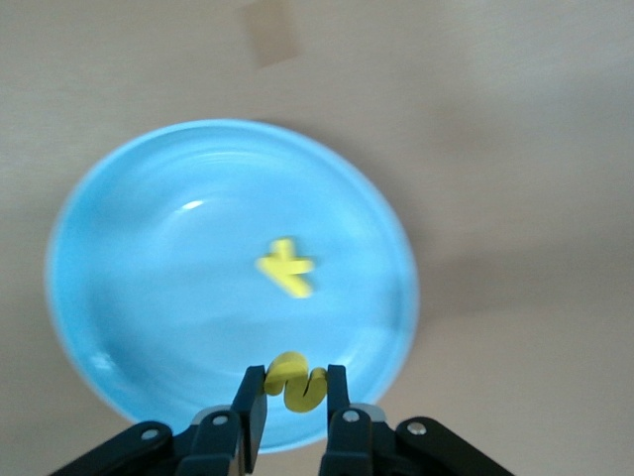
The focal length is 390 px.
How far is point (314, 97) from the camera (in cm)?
20.2
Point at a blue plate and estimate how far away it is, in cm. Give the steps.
Location: (165, 307)
Endpoints: (48, 297), (406, 243)
Apparent size = sqrt((406 - 48)**2 + (297 - 243)**2) = 362 px
Physical size ~ 19.2 cm
Distance = focal length * physical size / apparent size = 390 * 19.2 / 362 = 20.7 cm
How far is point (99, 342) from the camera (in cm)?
22.2
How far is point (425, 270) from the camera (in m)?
0.228
